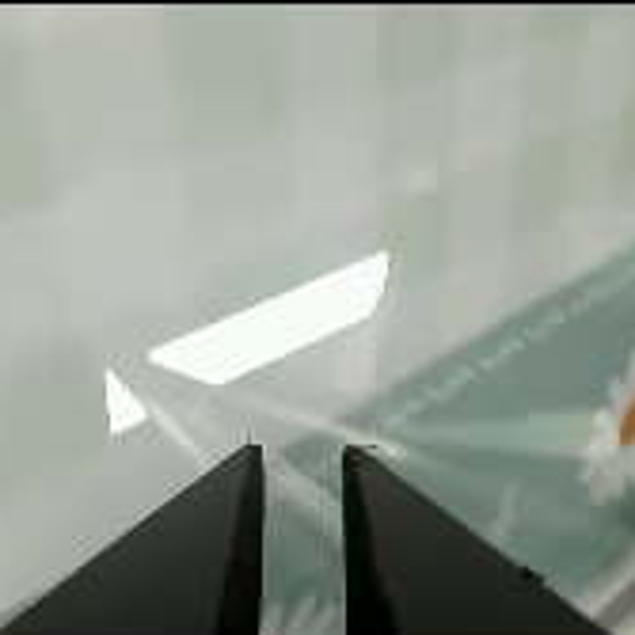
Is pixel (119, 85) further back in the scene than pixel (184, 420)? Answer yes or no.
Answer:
no
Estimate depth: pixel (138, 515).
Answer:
approx. 29.9 centimeters
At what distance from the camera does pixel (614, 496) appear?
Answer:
approx. 58.9 centimeters
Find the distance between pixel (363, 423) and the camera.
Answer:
approx. 36.6 centimeters
